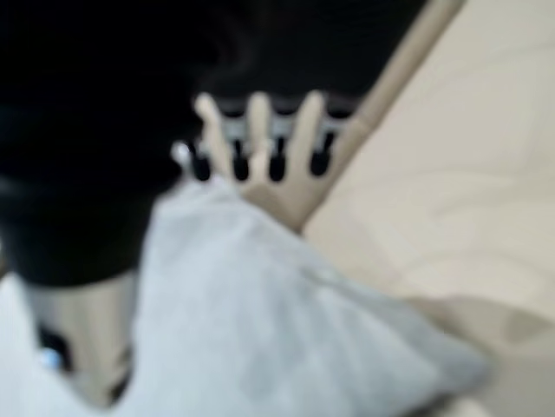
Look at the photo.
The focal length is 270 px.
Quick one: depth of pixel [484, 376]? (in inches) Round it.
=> 6 inches
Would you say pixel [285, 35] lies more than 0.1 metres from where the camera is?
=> No
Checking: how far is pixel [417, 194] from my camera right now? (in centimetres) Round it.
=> 30 centimetres
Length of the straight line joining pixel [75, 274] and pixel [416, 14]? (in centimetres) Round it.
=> 10 centimetres
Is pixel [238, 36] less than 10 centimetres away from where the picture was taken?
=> Yes
